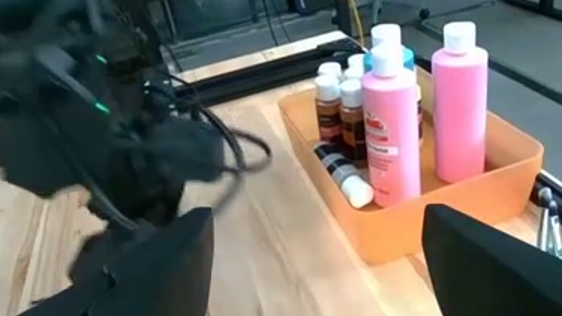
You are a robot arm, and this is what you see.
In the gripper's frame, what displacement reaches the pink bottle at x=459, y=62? The gripper should go 0.15m to the right, 0.03m down and 0.34m forward.
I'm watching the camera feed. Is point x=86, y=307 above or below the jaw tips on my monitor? In the photo, point x=86, y=307 is below the jaw tips.
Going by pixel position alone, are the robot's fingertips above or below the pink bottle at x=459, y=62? The robot's fingertips appear below the pink bottle at x=459, y=62 in the picture.
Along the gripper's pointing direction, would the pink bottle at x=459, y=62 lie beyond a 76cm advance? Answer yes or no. No
